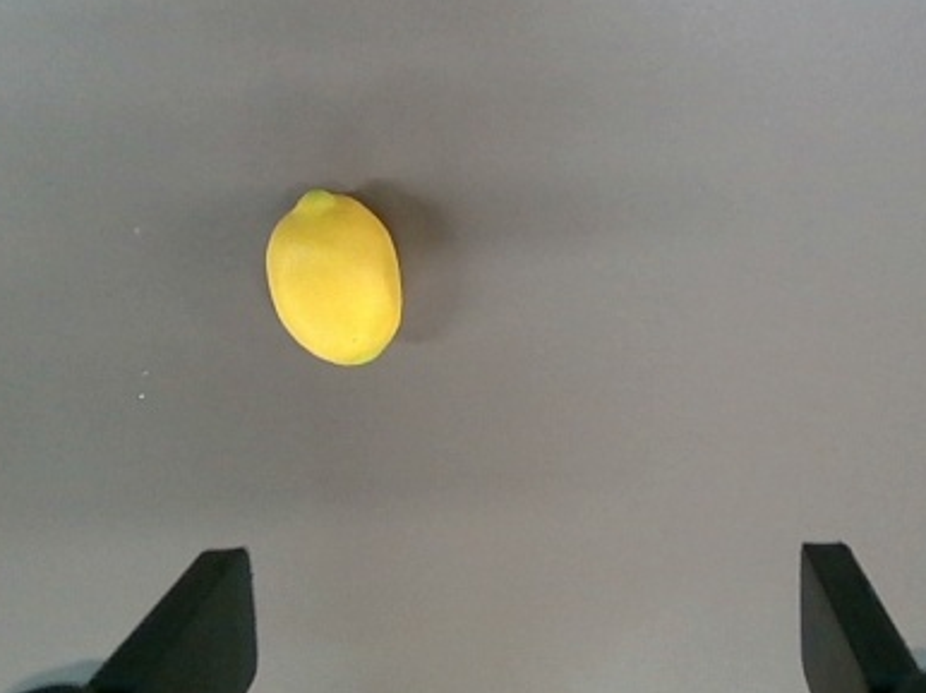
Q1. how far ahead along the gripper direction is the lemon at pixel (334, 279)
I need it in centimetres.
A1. Roughly 28.4 centimetres.

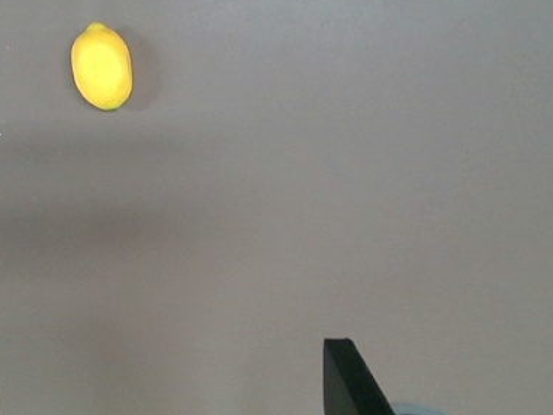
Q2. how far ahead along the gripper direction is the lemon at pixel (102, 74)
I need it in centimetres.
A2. Roughly 42.3 centimetres.

